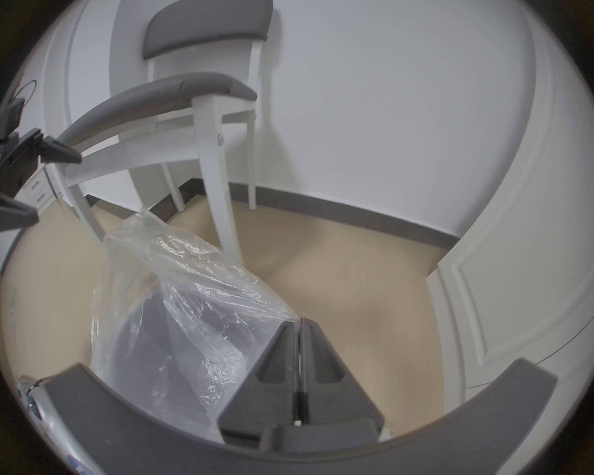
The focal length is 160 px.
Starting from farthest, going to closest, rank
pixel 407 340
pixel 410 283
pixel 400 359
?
1. pixel 410 283
2. pixel 407 340
3. pixel 400 359

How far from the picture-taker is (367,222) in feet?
2.08

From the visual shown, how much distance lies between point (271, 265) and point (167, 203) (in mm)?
510

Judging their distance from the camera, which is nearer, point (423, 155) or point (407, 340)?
point (407, 340)

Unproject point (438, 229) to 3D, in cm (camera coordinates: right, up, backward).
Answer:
(63.3, 4.0, -57.3)

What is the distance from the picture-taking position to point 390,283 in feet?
1.57

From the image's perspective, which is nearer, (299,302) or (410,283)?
(299,302)

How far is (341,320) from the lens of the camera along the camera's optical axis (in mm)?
385

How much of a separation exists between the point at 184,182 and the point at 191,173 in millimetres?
59

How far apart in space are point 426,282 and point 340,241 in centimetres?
37.3

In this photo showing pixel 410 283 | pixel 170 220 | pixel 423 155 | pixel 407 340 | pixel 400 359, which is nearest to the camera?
pixel 400 359

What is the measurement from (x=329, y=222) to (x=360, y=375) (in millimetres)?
538

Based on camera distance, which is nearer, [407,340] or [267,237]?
[407,340]

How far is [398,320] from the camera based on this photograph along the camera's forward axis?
389 mm

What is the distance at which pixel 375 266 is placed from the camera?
523mm

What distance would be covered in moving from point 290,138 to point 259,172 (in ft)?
0.57

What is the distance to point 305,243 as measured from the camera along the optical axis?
0.56 metres

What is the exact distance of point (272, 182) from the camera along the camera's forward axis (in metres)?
0.60

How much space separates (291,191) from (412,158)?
1.486 feet

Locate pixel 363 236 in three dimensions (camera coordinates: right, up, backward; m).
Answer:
(0.269, 0.006, -0.625)

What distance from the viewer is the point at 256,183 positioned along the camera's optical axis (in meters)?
0.62

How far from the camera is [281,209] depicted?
675 mm

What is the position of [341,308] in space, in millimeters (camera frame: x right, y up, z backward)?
(121, -191, -410)
